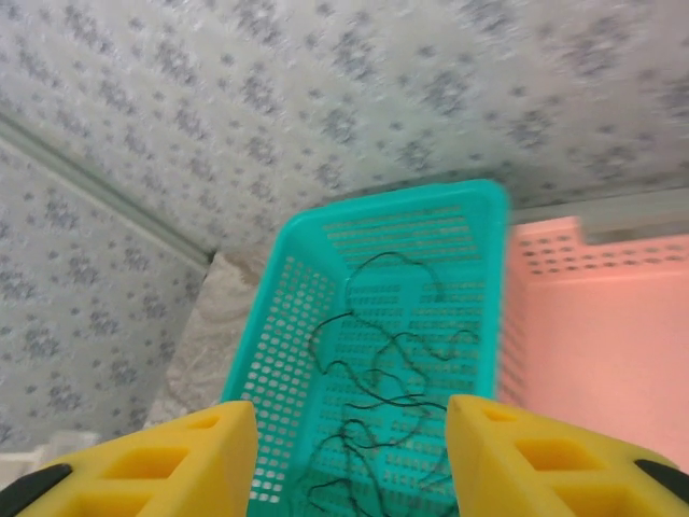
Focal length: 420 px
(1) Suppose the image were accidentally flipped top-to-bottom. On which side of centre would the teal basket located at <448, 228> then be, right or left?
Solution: Right.
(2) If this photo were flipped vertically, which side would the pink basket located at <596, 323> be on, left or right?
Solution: Right.
